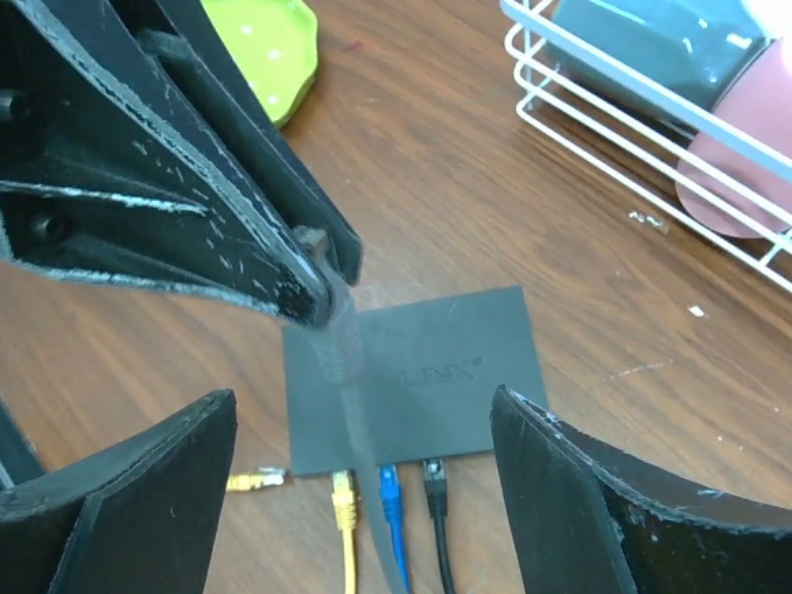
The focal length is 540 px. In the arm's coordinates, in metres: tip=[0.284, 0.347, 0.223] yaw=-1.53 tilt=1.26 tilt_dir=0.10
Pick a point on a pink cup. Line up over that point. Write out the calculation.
Pink cup: pixel (757, 105)
Going straight down, the gripper lands at: (421, 482)
Gap right in the image ~ 0.183 m
Gap up in the image ~ 0.167 m
Image right, in the arm's axes = (cos(yaw), sin(yaw)) = (cos(-1.53), sin(-1.53)) = (0.041, -0.999)
Image up, in the arm's axes = (-sin(yaw), cos(yaw)) = (0.999, 0.041)
Move = gap right * image right + gap up * image up = 0.183 * (0.041, -0.999) + 0.167 * (0.999, 0.041) = (0.174, -0.176) m
New position = tip + move = (0.284, 0.347) + (0.174, -0.176) = (0.458, 0.171) m
Distance to move = sqrt(0.174**2 + (-0.176)**2) = 0.247 m
Already lined up (within 0.02 m)? 0.247 >= 0.02, so no
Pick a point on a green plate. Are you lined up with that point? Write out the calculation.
Green plate: pixel (268, 34)
Going straight down, the gripper lands at: (421, 482)
Gap right in the image ~ -0.117 m
Gap up in the image ~ 0.377 m
Image right, in the arm's axes = (cos(yaw), sin(yaw)) = (cos(-1.53), sin(-1.53)) = (0.041, -0.999)
Image up, in the arm's axes = (-sin(yaw), cos(yaw)) = (0.999, 0.041)
Move = gap right * image right + gap up * image up = -0.117 * (0.041, -0.999) + 0.377 * (0.999, 0.041) = (0.372, 0.132) m
New position = tip + move = (0.284, 0.347) + (0.372, 0.132) = (0.656, 0.479) m
Distance to move = sqrt(0.372**2 + 0.132**2) = 0.395 m
Lined up (within 0.02 m)? 0.395 >= 0.02, so no
